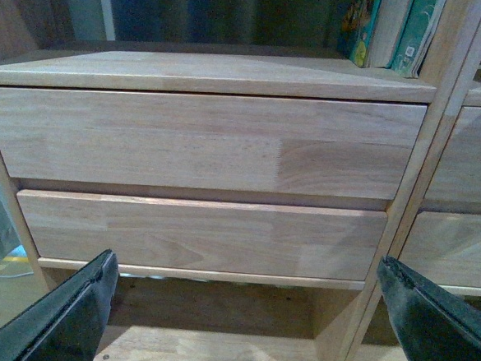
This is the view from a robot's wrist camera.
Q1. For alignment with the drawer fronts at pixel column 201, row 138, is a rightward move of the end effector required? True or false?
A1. False

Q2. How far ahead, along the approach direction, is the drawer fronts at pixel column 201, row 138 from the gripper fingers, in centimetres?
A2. 32.4 centimetres

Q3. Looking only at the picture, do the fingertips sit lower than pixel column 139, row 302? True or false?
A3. False

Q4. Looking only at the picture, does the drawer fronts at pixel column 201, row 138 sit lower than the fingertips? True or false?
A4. False

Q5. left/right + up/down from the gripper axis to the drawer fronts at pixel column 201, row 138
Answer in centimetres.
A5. 2.9 centimetres to the left, 7.7 centimetres down

